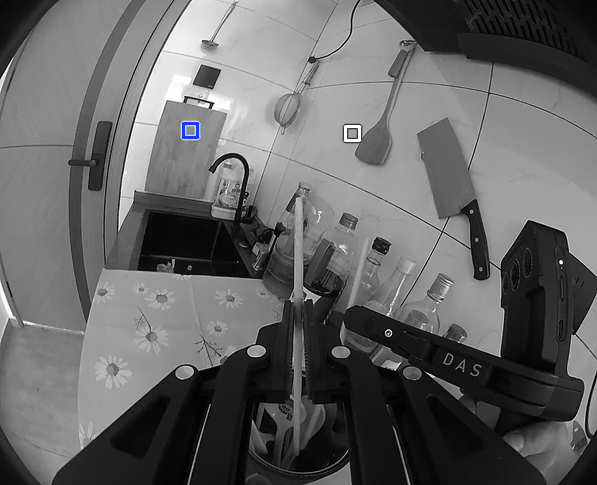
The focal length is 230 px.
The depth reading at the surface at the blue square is 70.8 centimeters.
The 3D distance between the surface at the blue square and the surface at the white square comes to 58.9 centimeters.
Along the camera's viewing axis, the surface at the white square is 53.9 centimeters out.
